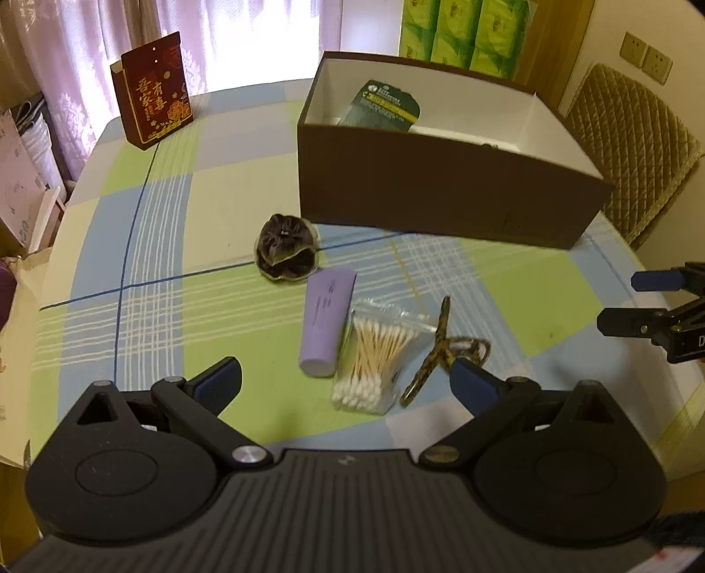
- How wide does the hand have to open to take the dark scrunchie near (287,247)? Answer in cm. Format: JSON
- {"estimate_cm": 5.5}
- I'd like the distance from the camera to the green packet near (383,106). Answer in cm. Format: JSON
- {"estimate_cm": 39.9}
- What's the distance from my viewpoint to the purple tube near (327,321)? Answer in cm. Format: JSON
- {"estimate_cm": 24.8}
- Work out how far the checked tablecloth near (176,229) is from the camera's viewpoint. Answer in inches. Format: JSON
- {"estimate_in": 12.6}
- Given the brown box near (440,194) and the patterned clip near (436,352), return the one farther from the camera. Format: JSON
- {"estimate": "brown box"}
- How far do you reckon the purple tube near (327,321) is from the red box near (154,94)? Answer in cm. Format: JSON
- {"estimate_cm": 40.8}
